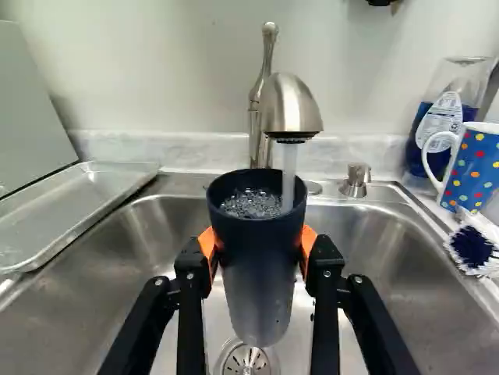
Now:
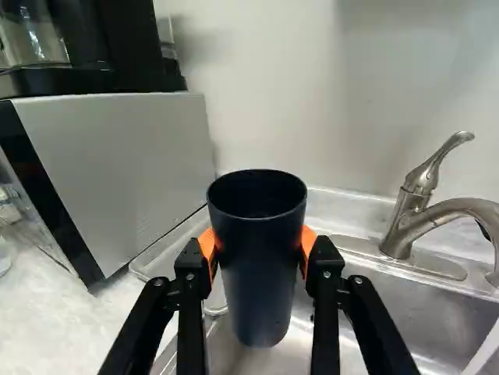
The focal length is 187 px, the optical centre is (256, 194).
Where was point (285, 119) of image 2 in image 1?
[133, 53]
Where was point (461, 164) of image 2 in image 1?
[308, 87]
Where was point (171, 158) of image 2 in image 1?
out of view
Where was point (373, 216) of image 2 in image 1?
[247, 155]
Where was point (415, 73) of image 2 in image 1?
out of view
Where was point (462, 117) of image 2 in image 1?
[298, 35]
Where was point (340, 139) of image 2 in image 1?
[197, 72]
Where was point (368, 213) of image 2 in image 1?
[243, 153]
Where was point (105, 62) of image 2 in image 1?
out of view
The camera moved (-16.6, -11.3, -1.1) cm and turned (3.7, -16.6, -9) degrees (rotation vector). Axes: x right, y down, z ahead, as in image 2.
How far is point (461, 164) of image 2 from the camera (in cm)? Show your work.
In image 1: (308, 87)
Lens distortion: too large to triangulate
Depth ~ 36.9 cm
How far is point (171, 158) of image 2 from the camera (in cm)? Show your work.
In image 1: out of view, so can't triangulate
Depth ~ 40.8 cm
